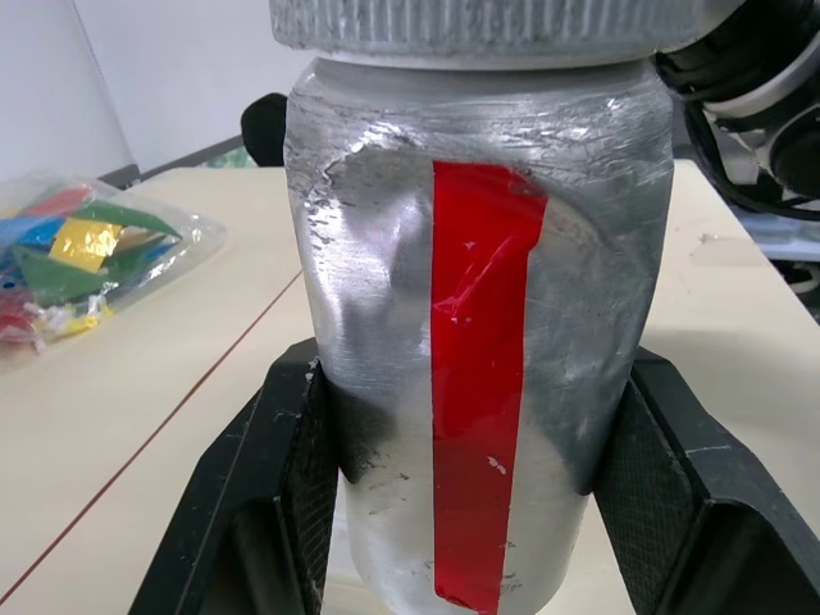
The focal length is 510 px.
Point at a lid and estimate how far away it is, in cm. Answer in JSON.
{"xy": [459, 35], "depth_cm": 5.2}
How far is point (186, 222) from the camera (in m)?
0.418
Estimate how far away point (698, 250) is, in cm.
38.6
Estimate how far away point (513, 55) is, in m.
0.052
